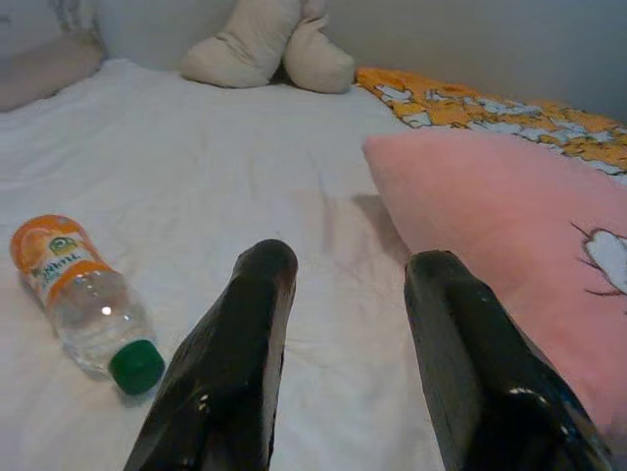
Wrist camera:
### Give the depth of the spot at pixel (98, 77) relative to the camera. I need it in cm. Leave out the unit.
91.6

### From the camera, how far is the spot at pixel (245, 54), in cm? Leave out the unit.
100.4

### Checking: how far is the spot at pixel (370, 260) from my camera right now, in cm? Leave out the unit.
43.7

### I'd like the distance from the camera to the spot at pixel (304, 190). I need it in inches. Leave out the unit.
22.0

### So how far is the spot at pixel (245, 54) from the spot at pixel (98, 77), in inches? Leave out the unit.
13.6

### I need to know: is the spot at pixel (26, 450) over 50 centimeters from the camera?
no

